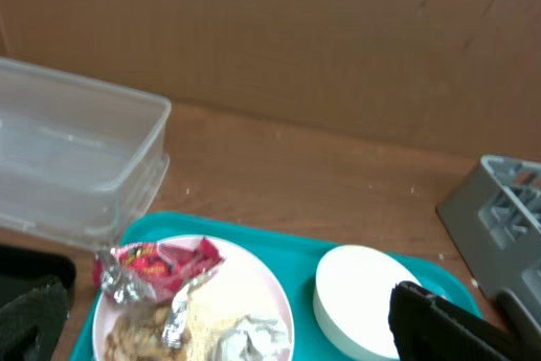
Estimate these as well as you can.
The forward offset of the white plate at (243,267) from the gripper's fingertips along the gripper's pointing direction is 22.2 cm.
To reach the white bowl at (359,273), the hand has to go right.
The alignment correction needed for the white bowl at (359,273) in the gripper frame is 13.8 cm right and 18.0 cm down.
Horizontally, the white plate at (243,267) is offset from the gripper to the right.
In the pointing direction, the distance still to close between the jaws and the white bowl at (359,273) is 20.4 cm.
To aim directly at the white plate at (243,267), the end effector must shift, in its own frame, down.
